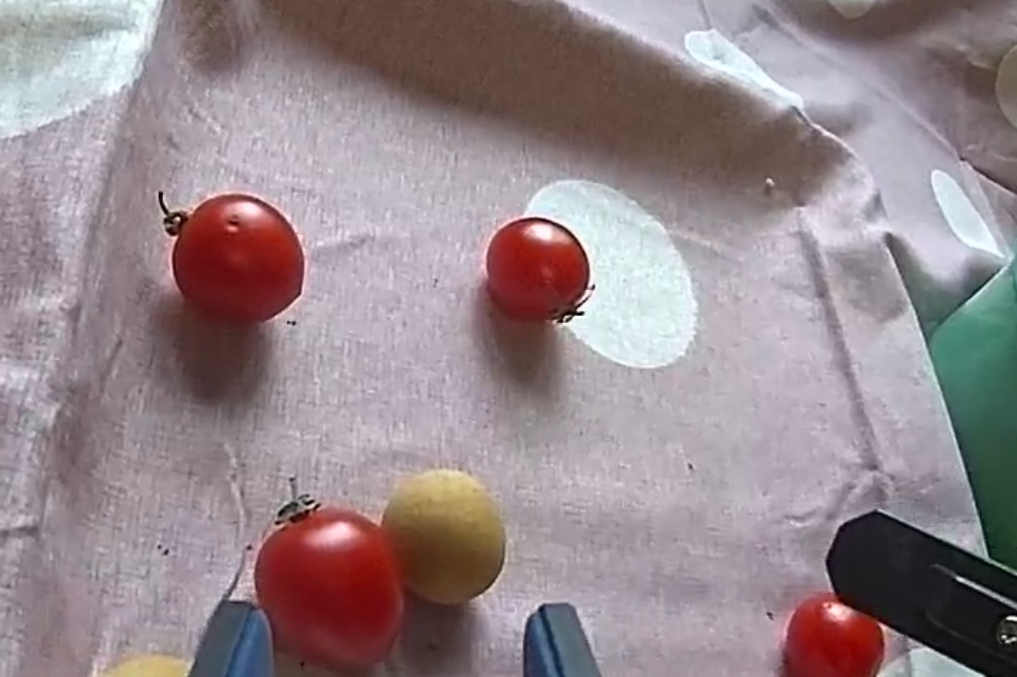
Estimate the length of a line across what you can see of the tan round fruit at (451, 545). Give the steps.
True size ≈ 2.8 cm
Endpoints: (423, 473), (473, 599)
Size in pixels = √((473 − 423)² + (599 − 473)²) = 136 px
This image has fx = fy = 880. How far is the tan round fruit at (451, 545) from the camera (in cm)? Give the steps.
Distance = focal length × true size / size in pixels = 880 × 2.8 / 136 = 18.1 cm
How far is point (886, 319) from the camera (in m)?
0.289
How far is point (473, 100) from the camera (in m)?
0.274
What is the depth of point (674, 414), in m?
0.252
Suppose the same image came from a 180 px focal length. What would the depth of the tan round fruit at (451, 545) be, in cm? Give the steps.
Distance = focal length × true size / size in pixels = 180 × 2.8 / 136 = 3.7 cm
